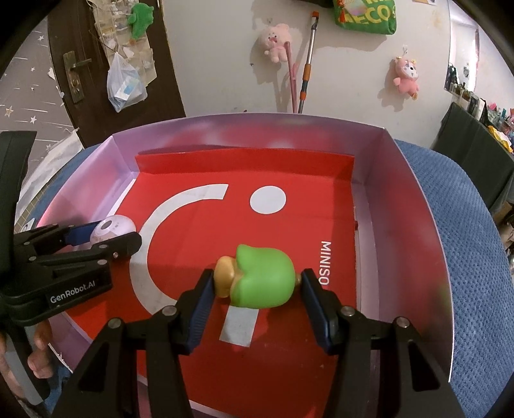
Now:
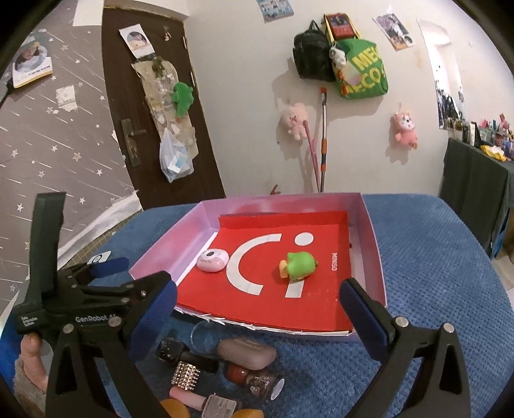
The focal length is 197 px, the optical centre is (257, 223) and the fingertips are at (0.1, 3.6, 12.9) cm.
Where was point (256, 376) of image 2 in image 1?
out of view
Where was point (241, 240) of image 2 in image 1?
[162, 195]
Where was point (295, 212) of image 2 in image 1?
[258, 147]
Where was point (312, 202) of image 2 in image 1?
[291, 132]
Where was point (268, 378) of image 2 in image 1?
out of view
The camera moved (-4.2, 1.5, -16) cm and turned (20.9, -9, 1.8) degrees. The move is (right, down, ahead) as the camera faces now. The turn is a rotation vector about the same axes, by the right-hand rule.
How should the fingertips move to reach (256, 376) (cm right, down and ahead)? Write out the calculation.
Match in image 1: out of view, so can't triangulate
Estimated depth ≈ 13.6 cm
Right of the camera ≈ -0.1 cm
Down from the camera ≈ 13.5 cm
Offset = (right, down, depth) - fingertips = (-0.1, 13.5, 13.6) - (0.1, 3.6, 12.9) = (-0.2, 9.9, 0.7) cm
Would the fingertips close on that exact spot? no
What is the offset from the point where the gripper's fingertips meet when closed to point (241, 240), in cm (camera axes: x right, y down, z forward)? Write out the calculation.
Match in image 1: (162, 195)
Lens distortion: too large to triangulate
Estimated depth ≈ 36.8 cm
Right of the camera = (x - centre x) × depth / focal length = (241 - 257) × 36.8 / 197 = -3.0 cm
Down from the camera = (y - centre y) × depth / focal length = (240 - 223) × 36.8 / 197 = 3.2 cm
Offset = (right, down, depth) - fingertips = (-3.0, 3.2, 36.8) - (0.1, 3.6, 12.9) = (-3.1, -0.4, 23.9) cm
Would the fingertips close on that exact spot? no
